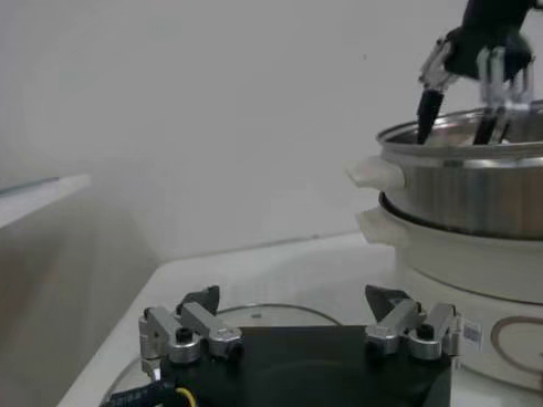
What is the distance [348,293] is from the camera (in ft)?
1.69

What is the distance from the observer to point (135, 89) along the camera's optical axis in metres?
0.66

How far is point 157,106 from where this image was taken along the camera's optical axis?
0.67m

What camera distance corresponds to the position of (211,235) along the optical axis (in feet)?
2.41

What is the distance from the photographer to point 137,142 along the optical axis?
0.69 meters

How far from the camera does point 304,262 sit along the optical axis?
631 mm

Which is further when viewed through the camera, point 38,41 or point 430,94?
point 38,41

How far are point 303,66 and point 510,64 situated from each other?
0.40 m

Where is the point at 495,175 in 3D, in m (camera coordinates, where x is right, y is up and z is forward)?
(0.163, 0.020, 0.261)

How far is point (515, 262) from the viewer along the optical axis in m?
0.28

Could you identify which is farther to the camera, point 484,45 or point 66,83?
point 66,83

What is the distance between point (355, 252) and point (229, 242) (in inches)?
10.00

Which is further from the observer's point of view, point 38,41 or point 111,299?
point 111,299

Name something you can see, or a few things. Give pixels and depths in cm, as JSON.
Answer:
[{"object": "steamer wall", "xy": [514, 188], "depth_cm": 25.7}]

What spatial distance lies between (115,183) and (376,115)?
0.51 metres

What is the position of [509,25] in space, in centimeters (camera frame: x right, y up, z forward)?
(20.5, 15.3, 31.0)

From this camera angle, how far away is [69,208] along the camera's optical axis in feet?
2.38

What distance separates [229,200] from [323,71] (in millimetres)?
295
